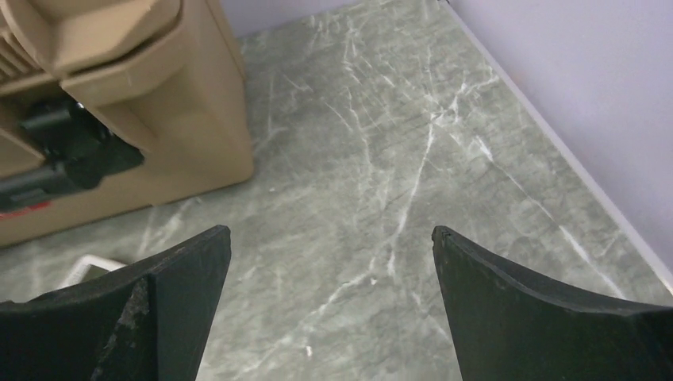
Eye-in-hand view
Input: Moving forward 20 centimetres along where it's aimed, does the hand stay short of the tan toolbox at column 139, row 59? Answer yes or no.
Output: No
Input: Does the tan toolbox at column 139, row 59 appear on the left or right relative to the tool tip?
Output: Left
